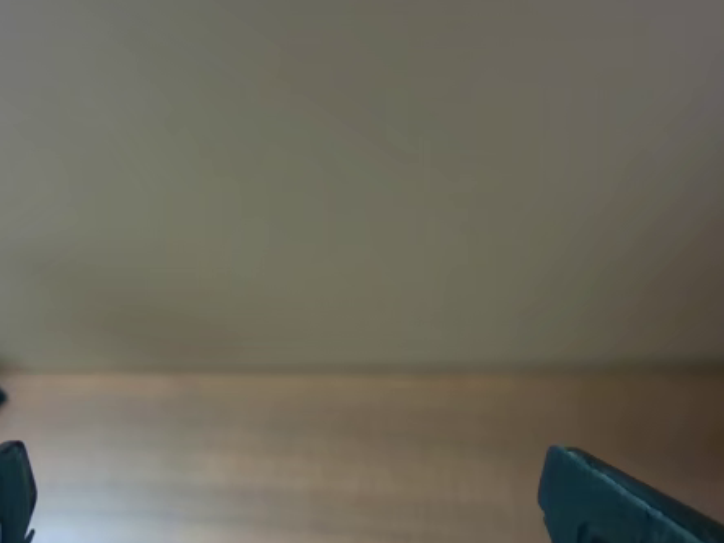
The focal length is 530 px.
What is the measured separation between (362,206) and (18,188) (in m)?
0.41

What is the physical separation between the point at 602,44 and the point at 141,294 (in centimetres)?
57.9

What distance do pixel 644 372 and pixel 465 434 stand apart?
0.801 ft

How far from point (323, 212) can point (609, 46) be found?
11.62 inches

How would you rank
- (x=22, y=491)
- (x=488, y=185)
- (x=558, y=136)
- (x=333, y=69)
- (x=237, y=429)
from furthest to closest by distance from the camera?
(x=237, y=429) > (x=488, y=185) > (x=558, y=136) > (x=333, y=69) > (x=22, y=491)

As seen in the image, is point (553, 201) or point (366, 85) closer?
point (366, 85)

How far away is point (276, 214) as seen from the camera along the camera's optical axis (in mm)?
581

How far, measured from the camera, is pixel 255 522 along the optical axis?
23.37 inches

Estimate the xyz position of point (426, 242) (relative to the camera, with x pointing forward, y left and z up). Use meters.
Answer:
(0.595, -0.068, 0.032)

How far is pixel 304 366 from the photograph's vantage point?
75.2 centimetres

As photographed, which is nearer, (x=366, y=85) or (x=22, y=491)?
(x=22, y=491)

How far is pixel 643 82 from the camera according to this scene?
471 mm

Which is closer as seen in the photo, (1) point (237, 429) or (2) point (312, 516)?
(2) point (312, 516)

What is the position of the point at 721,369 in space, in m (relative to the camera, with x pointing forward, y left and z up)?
(0.699, -0.436, -0.120)

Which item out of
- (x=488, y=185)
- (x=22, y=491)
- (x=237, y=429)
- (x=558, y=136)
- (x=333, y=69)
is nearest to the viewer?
(x=22, y=491)

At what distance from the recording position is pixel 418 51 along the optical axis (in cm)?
46.0

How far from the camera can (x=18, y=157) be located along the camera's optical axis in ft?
1.81

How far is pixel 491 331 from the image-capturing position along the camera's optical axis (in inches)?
26.78

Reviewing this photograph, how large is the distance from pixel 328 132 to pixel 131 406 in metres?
0.52

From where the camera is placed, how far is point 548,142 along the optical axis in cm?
51.1

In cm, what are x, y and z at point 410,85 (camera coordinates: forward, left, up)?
(48.1, -4.1, 16.6)

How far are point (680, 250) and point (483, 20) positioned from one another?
323 millimetres

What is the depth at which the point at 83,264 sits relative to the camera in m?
0.65
